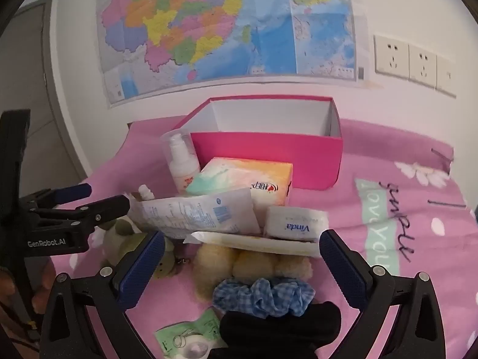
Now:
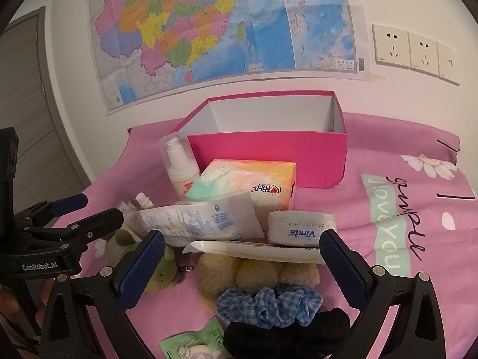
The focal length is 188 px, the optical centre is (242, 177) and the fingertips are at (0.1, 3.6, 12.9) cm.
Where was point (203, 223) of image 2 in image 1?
[204, 215]
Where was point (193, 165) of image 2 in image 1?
[194, 161]
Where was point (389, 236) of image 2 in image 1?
[380, 237]
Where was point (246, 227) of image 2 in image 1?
[243, 221]
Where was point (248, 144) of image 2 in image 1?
[248, 143]
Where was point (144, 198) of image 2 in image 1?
[146, 190]
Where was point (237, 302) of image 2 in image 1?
[233, 292]
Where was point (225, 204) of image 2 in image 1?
[226, 198]
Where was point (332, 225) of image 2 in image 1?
[325, 223]
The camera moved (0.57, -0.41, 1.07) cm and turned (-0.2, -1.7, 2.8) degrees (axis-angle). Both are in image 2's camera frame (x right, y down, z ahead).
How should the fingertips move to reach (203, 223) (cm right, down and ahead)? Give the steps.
Match in image 1: (204, 215)
Lens distortion: small
Corrected for the turn = (204, 215) rotated by (0.2, 1.7, -2.8) degrees = (212, 216)
Parallax in x = 212 − 203 = 9 px, too small to triangulate
Estimated depth ≈ 15.9 cm
Right of the camera ≈ -3.5 cm
Down from the camera ≈ 4.0 cm
Offset = (right, down, depth) − fingertips = (-3.5, 4.0, 15.9) − (0.1, 3.6, 12.9) = (-3.6, 0.4, 3.0) cm
Between the fingers? no
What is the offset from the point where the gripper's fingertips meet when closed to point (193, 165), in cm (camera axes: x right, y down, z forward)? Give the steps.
Match in image 1: (194, 161)
Lens distortion: small
Corrected for the turn = (194, 161) rotated by (0.2, 1.7, -2.8) degrees = (199, 163)
Parallax in x = 199 − 193 = 6 px, too small to triangulate
Estimated depth ≈ 24.7 cm
Right of the camera ≈ -6.6 cm
Down from the camera ≈ -1.7 cm
Offset = (right, down, depth) − fingertips = (-6.6, -1.7, 24.7) − (0.1, 3.6, 12.9) = (-6.7, -5.3, 11.8) cm
Between the fingers? no
